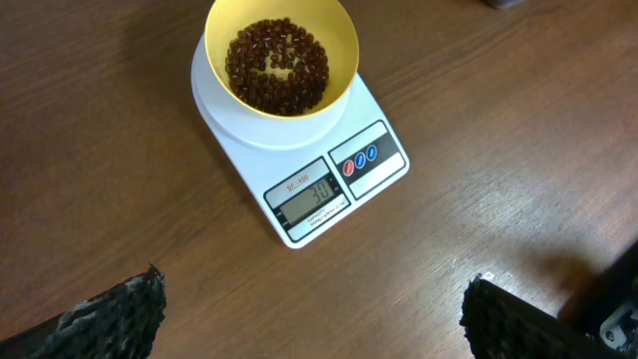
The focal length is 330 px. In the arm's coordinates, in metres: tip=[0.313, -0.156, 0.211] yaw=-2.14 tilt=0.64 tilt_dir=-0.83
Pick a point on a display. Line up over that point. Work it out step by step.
Display: at (317, 193)
Where the gripper would land: (274, 249)
Gap right in the image ≈ 0.038 m
Gap up in the image ≈ 0.053 m
Image right, in the arm's axes = (cos(yaw), sin(yaw)) = (cos(-2.14), sin(-2.14)) = (-0.539, -0.842)
Image up, in the arm's axes = (-sin(yaw), cos(yaw)) = (0.842, -0.539)
Move = gap right × image right + gap up × image up = 0.038 × (-0.539, -0.842) + 0.053 × (0.842, -0.539) = (0.024, -0.061) m
New position = tip + move = (0.313, -0.156) + (0.024, -0.061) = (0.337, -0.217) m
Distance to move = √(0.024² + (-0.061)²) = 0.066 m
Already lined up (within 0.02 m)? 0.066 ≥ 0.02, so no
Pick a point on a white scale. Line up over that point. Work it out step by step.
White scale: at (315, 173)
Where the gripper would land: (274, 249)
Gap right in the image ≈ 0.035 m
Gap up in the image ≈ 0.073 m
Image right, in the arm's axes = (cos(yaw), sin(yaw)) = (cos(-2.14), sin(-2.14)) = (-0.539, -0.842)
Image up, in the arm's axes = (-sin(yaw), cos(yaw)) = (0.842, -0.539)
Move = gap right × image right + gap up × image up = 0.035 × (-0.539, -0.842) + 0.073 × (0.842, -0.539) = (0.043, -0.069) m
New position = tip + move = (0.313, -0.156) + (0.043, -0.069) = (0.356, -0.225) m
Distance to move = √(0.043² + (-0.069)²) = 0.081 m
Already lined up (within 0.02 m)? 0.081 ≥ 0.02, so no
